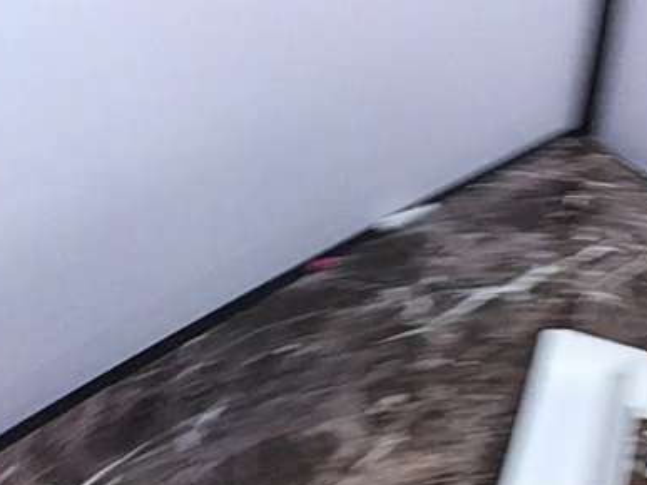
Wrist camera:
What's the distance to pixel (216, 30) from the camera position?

Depth: 433 millimeters.

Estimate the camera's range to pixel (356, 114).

I'd say 556 millimeters.

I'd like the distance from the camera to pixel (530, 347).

It's about 487 millimeters away.

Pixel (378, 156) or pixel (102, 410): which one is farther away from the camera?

That would be pixel (378, 156).

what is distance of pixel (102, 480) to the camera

About 436 millimeters.

